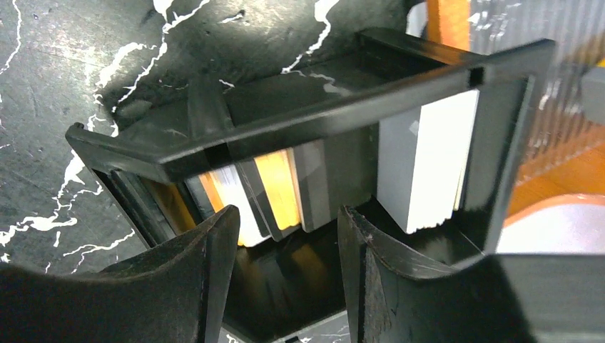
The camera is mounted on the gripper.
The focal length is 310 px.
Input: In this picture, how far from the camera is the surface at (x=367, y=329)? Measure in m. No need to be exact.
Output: 0.08 meters or so.
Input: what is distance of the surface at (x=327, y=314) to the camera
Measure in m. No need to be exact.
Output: Estimated at 0.16 meters.
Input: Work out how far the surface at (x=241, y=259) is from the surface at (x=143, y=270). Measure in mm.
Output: 126 millimeters
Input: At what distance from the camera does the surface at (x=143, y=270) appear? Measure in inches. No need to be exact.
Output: Estimated at 3 inches.
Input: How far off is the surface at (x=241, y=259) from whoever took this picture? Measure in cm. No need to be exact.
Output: Maybe 19 centimeters.
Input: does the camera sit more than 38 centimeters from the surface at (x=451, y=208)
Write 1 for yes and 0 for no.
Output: 0
